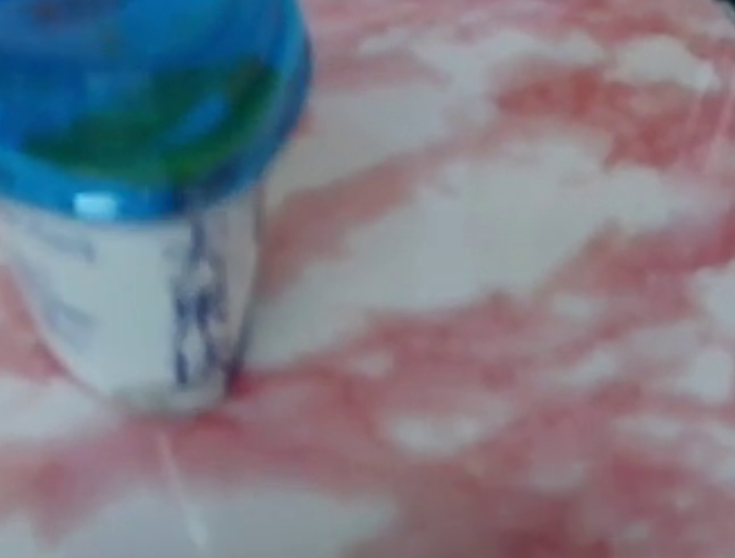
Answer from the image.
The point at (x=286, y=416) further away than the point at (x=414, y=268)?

no

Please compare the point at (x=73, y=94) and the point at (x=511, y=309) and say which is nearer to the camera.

the point at (x=73, y=94)

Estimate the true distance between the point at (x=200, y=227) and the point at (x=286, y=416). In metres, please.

about 0.08 m

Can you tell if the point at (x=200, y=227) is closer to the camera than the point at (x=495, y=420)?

yes

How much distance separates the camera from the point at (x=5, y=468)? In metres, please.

about 0.24 m

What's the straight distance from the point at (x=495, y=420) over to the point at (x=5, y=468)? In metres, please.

about 0.13 m

